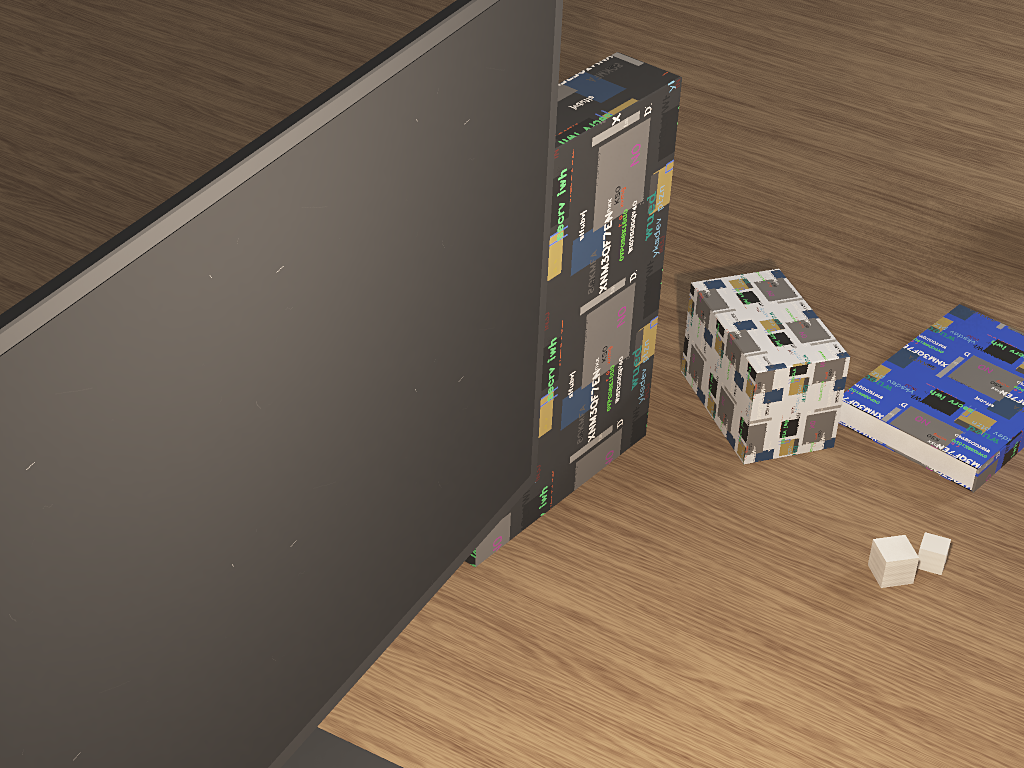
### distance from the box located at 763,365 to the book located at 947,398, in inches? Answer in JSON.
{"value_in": 6.6}

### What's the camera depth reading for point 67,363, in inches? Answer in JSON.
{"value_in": 26.0}

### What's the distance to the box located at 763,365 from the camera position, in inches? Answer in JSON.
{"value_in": 49.1}

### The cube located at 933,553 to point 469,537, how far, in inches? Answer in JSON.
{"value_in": 13.2}

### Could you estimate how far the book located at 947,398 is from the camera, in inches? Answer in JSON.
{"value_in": 52.2}

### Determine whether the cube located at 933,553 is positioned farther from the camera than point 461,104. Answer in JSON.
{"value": true}

